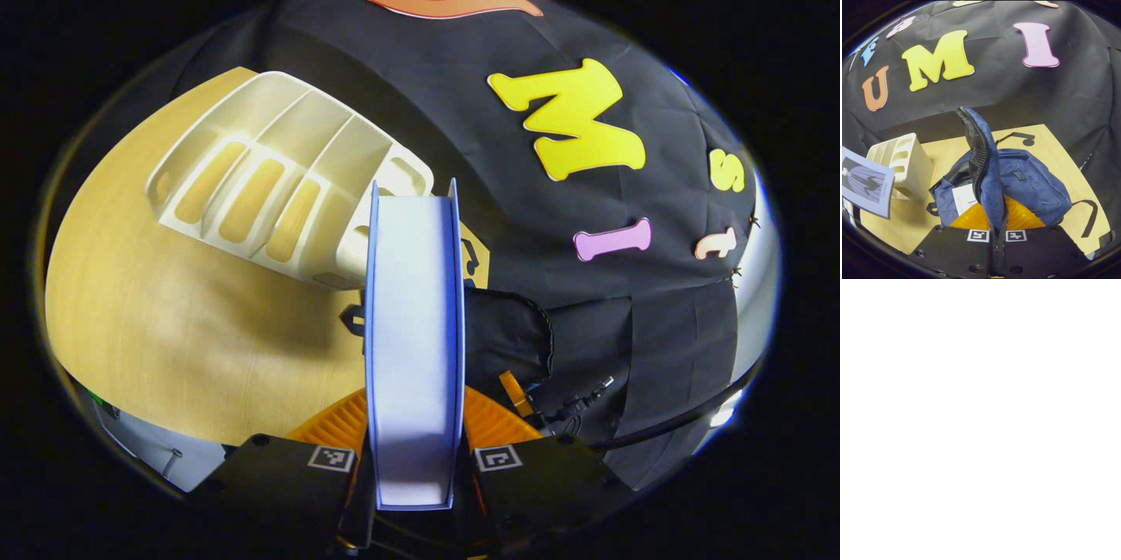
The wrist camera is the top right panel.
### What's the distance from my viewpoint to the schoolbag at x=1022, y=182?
35.6 centimeters, roughly.

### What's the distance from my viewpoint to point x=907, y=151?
41.4 centimeters, roughly.

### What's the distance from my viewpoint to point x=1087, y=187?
30.2 centimeters, roughly.

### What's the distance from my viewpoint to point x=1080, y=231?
18.2 centimeters, roughly.

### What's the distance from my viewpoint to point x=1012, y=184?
35.7 centimeters, roughly.

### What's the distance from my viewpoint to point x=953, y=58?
48.0 centimeters, roughly.

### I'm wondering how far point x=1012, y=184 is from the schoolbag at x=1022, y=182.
About 3.0 centimeters, straight-line.

